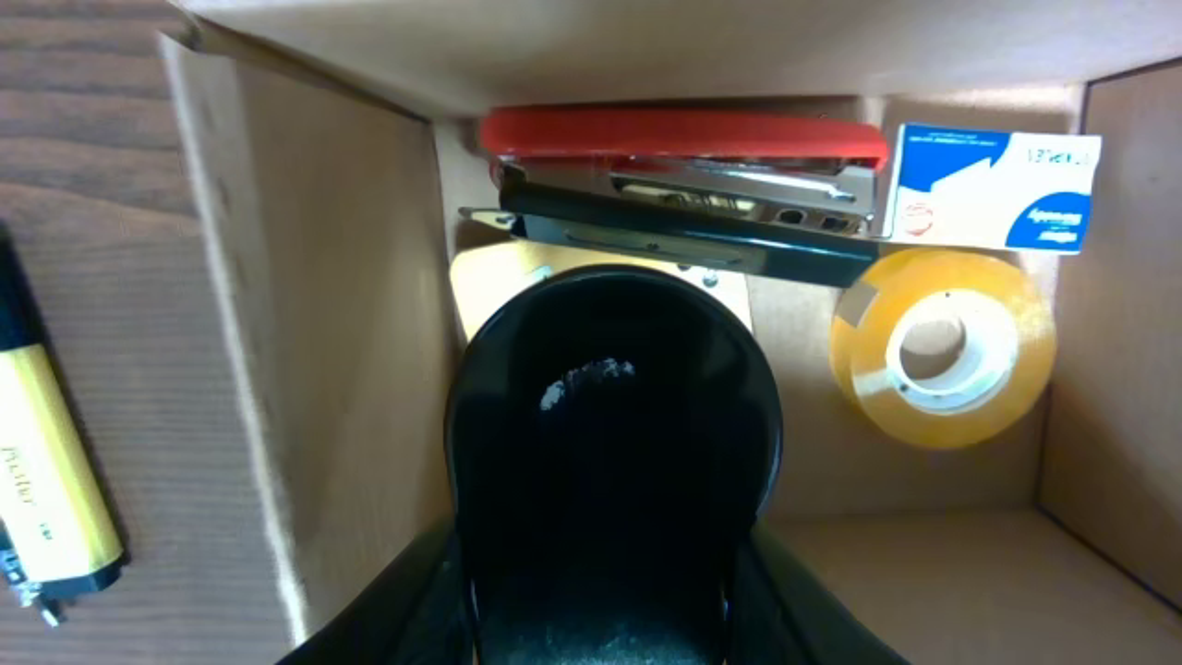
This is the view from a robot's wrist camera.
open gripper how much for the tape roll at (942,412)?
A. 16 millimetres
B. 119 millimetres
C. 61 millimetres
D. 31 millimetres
C
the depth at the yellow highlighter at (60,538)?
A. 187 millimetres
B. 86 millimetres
A
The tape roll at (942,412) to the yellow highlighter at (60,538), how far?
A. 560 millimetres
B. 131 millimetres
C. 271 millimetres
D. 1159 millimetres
C
